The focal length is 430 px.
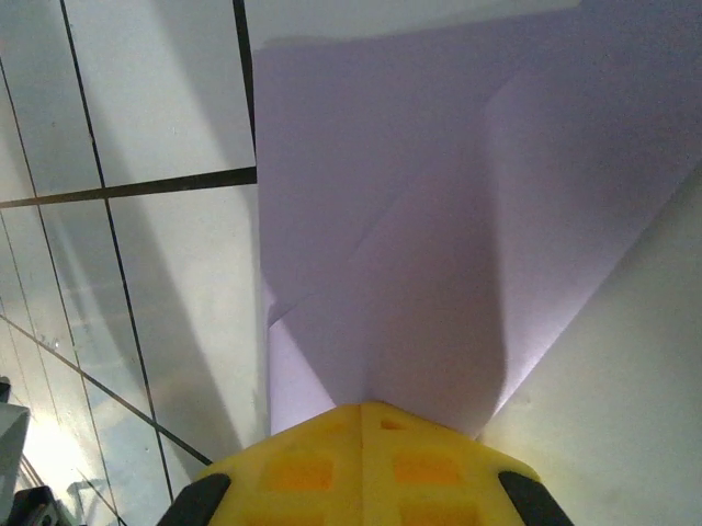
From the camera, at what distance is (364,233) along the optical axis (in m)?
0.08

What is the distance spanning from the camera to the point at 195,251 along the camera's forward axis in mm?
128

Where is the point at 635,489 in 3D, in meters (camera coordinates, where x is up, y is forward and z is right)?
(-0.031, 0.060, 0.040)

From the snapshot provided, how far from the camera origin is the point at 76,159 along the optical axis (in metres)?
0.18

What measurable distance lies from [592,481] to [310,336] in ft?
0.20

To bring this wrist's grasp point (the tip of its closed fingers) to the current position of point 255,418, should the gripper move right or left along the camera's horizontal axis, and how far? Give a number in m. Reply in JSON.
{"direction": "left", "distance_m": 0.030}

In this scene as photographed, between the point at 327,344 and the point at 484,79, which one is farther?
the point at 327,344

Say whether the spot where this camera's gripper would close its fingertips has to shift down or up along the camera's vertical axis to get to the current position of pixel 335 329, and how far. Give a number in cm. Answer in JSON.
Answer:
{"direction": "up", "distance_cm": 2.1}

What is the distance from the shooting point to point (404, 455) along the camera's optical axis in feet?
0.23

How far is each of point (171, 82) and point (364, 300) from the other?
0.267 feet

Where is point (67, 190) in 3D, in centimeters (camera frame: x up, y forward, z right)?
(3.5, 19.3, -12.8)

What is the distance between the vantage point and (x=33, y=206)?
23.9cm

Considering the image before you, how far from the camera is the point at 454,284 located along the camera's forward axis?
73mm

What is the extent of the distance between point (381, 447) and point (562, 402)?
1.14 inches

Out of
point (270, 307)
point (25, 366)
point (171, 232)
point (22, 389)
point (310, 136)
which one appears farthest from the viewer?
point (22, 389)

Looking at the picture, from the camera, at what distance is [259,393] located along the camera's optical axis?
0.403 feet

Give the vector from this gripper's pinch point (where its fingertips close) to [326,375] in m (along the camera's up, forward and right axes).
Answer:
(0.010, 0.006, -0.008)

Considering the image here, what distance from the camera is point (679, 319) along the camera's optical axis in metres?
0.05

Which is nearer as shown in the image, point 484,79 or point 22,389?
point 484,79

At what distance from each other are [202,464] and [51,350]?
0.20m

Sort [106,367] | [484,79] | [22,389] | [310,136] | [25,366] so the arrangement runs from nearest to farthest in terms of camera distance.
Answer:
[484,79]
[310,136]
[106,367]
[25,366]
[22,389]

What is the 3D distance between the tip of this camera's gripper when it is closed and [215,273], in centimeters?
6.0

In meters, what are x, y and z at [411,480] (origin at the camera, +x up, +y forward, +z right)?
(-0.033, 0.066, 0.009)

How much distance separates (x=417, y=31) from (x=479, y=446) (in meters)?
0.07

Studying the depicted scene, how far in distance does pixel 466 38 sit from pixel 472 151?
0.052ft

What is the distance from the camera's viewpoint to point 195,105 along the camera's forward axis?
0.11m

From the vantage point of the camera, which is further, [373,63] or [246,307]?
[246,307]
